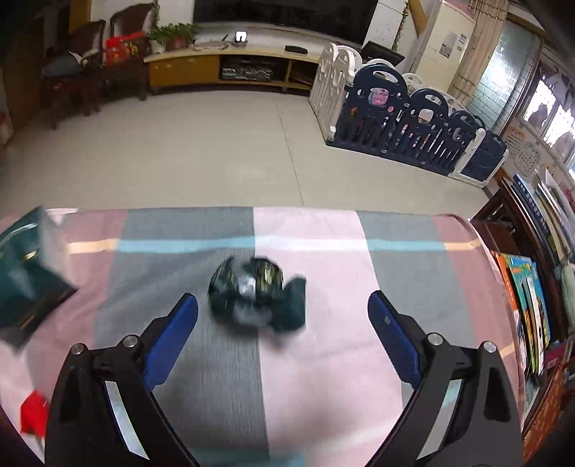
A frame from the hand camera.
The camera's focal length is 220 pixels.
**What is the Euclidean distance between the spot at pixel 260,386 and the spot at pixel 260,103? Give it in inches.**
71.1 in

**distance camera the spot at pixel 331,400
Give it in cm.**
14.7 cm

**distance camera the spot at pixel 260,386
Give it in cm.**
14.7 cm

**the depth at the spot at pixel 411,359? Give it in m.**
0.061 m

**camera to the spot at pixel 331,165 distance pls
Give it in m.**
1.187 m

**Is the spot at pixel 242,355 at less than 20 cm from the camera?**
yes

